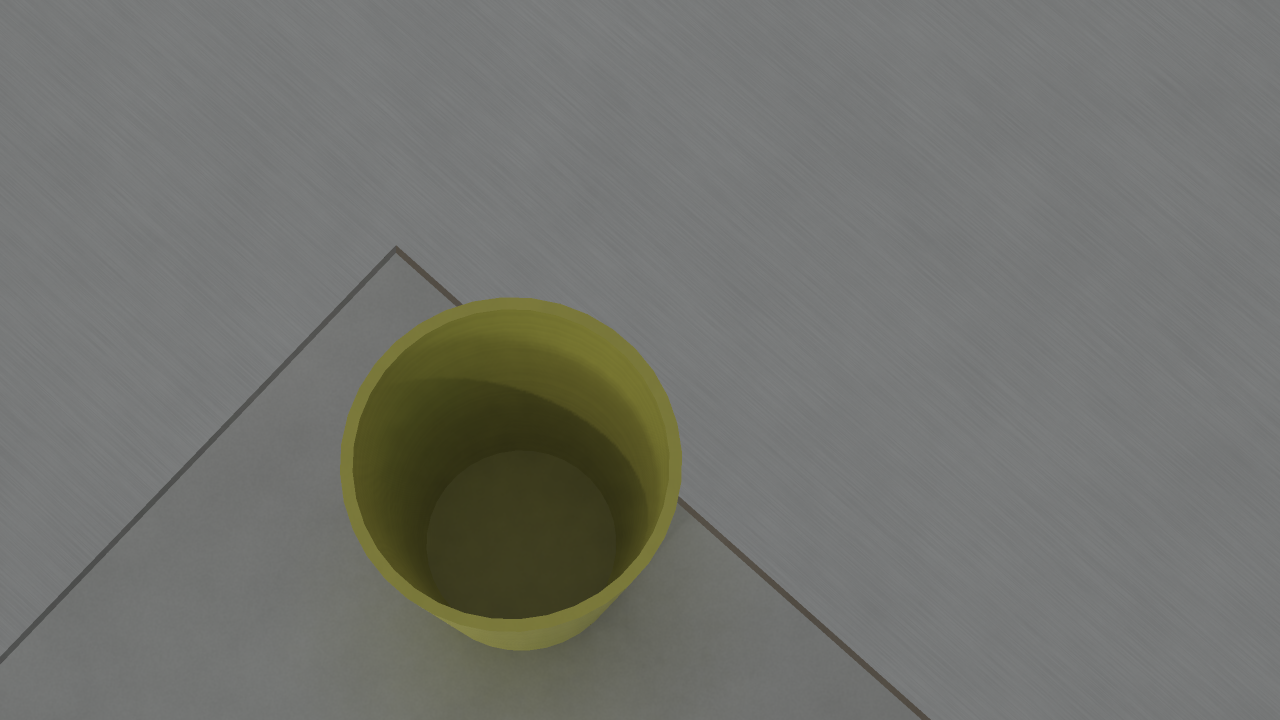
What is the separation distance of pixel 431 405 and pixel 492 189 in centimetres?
98.7

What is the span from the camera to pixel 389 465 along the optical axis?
0.82 m

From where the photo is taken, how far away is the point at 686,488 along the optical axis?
1766 mm

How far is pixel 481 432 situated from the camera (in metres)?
0.86

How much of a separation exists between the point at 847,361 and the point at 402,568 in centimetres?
99.8

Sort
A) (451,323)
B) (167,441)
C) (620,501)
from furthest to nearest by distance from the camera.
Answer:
(167,441)
(620,501)
(451,323)

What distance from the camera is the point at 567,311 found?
78.4cm

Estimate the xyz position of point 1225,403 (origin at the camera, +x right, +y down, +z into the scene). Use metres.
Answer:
(0.318, 0.024, 1.781)

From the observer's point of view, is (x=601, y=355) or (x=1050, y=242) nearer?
(x=601, y=355)

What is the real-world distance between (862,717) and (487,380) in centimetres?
13.9

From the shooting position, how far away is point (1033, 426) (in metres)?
1.78

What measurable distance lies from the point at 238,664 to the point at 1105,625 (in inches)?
37.45

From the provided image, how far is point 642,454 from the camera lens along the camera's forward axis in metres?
0.81

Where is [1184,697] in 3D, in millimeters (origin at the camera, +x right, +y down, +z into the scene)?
(290, 179, 1742)

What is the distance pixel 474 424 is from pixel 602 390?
0.05 metres

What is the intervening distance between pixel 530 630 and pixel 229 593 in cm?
13.8

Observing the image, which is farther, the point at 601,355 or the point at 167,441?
the point at 167,441

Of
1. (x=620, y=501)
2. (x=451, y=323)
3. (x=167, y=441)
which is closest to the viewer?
(x=451, y=323)

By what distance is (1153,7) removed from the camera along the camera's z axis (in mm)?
1835

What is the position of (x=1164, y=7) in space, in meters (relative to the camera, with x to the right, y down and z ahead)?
(0.294, -0.197, 1.835)

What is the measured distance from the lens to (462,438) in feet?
2.82

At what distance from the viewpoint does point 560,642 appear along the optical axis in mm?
870
